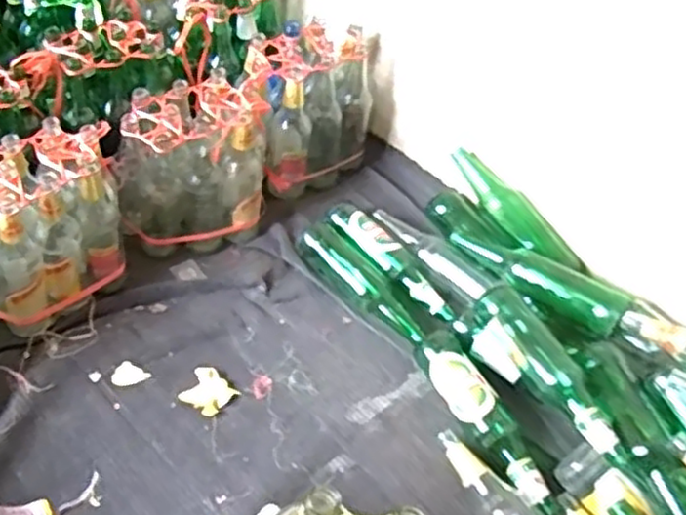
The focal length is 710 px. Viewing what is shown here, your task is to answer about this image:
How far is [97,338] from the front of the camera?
110.3 centimetres

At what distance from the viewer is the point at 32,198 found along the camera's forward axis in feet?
3.15

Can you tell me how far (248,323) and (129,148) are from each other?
1.207 feet

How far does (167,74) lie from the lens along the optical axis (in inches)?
52.34

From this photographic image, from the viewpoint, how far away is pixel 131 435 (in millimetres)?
1019

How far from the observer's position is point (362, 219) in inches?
50.01

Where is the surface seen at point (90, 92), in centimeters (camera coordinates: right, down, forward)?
(-45.6, -29.9, 121.8)

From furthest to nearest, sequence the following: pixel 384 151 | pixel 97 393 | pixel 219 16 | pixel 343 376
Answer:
pixel 384 151 → pixel 219 16 → pixel 343 376 → pixel 97 393

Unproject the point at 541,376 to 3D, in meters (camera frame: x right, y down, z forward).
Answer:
(0.259, 0.155, 1.090)

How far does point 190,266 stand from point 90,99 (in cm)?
35.6

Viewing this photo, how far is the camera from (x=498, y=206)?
1.28 m

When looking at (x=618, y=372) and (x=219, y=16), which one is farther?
(x=219, y=16)

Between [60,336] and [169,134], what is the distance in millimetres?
365

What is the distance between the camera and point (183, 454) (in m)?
1.02

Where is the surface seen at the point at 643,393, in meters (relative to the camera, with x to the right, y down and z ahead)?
(0.391, 0.175, 1.108)

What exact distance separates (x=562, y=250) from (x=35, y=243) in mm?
841

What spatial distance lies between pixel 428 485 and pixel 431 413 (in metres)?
0.11

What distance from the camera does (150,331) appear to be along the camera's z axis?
113.8 centimetres

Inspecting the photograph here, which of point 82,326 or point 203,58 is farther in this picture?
point 203,58

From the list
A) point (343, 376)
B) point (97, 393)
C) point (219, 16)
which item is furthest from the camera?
point (219, 16)

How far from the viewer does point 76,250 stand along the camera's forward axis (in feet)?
3.45

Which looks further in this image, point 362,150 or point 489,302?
point 362,150

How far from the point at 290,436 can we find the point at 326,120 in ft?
1.82
